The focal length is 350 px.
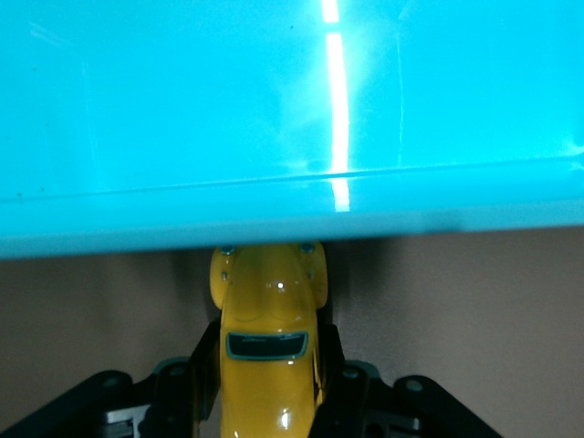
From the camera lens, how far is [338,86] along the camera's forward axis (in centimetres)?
15.1

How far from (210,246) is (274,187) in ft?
0.129

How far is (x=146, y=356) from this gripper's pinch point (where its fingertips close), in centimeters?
6.2

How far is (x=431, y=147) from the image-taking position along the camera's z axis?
152mm

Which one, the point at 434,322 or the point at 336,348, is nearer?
the point at 336,348

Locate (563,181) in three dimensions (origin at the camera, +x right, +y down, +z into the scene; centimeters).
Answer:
(11.5, -1.8, 15.0)

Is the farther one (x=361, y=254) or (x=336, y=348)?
(x=361, y=254)

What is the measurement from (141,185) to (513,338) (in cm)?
18.3

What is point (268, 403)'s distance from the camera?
0.123 m

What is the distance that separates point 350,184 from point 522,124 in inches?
3.02

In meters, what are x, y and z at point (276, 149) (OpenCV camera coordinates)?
(-0.008, -0.032, 0.155)

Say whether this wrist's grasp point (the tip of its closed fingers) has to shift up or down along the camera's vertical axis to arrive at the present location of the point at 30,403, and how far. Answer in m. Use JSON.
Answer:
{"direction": "down", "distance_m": 0.028}

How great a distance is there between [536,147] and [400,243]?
70mm

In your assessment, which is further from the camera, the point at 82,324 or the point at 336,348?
the point at 82,324

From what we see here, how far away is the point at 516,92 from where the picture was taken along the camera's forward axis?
14.8 cm

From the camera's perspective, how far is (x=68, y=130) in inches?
6.20

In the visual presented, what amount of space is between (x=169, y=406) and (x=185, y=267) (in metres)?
0.077

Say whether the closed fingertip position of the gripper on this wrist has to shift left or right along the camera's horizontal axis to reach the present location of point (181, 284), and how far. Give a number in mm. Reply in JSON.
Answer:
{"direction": "left", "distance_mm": 43}

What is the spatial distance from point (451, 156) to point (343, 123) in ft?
0.160

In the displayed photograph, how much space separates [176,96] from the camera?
154 mm

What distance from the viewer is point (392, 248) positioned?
159mm

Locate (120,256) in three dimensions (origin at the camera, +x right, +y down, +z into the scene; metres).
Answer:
(-0.081, 0.016, 0.165)

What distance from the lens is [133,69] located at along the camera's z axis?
0.504 feet

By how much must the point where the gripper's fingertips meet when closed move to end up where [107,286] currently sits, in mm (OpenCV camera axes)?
(-78, -32, 2)

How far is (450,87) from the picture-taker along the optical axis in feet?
0.489
